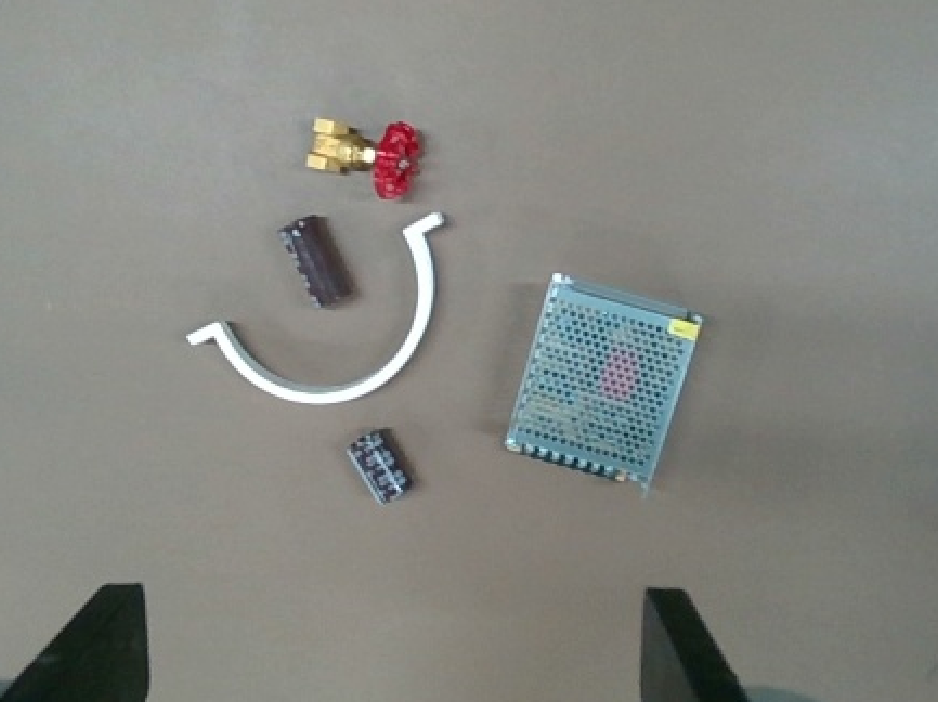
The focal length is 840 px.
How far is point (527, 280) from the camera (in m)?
0.592
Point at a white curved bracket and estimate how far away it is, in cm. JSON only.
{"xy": [219, 330], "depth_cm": 59.1}
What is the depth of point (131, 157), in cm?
60.0
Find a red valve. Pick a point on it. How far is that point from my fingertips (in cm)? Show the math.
Where the fingertips would meet: at (393, 634), depth ≈ 16.4 cm
Red valve: at (399, 150), depth ≈ 54.8 cm
Ahead = object depth − fingertip depth = 54.8 − 16.4 = 38.4 cm
Right of the fingertips ≈ -2.0 cm
Down from the fingertips ≈ -17.1 cm
Distance = √(ahead² + right² + down²) = √(38.4² + (-2.0)² + (-17.1)²) = 42.1 cm
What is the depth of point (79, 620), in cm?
13.5
